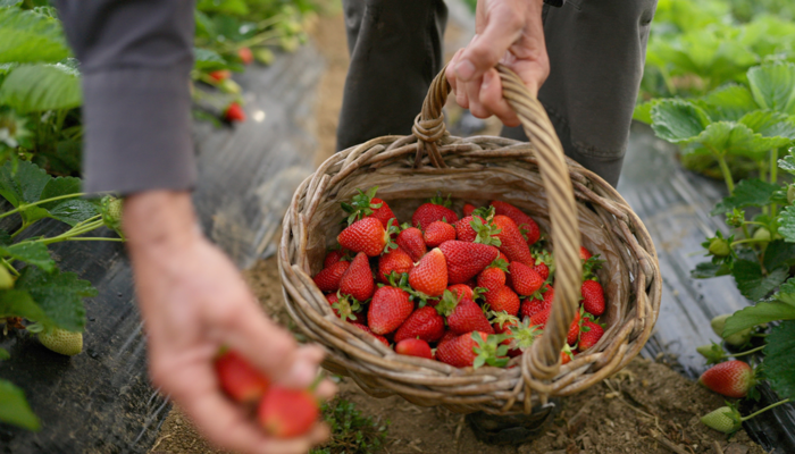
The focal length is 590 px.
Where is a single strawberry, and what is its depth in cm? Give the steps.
Pixel: (473, 351)
Endpoints: (436, 351), (507, 351)
Size in pixels = 507 - 436 = 71 px
Actual size ≈ 6.4 cm
Distance = focal length · actual size / size in pixels = 590 · 6.4 / 71 = 53.2 cm
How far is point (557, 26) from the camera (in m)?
0.709
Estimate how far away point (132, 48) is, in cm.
35.7
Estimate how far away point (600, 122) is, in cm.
69.3
